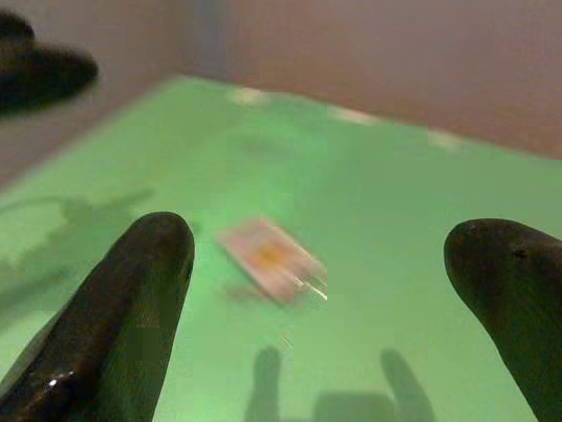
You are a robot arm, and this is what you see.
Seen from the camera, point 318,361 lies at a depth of 28.6 cm.
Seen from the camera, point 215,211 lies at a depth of 39.1 cm.
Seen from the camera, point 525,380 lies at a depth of 7.8 cm.
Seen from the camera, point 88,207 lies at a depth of 38.9 cm.
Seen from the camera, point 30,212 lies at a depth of 37.9 cm.
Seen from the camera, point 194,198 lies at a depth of 40.4 cm.
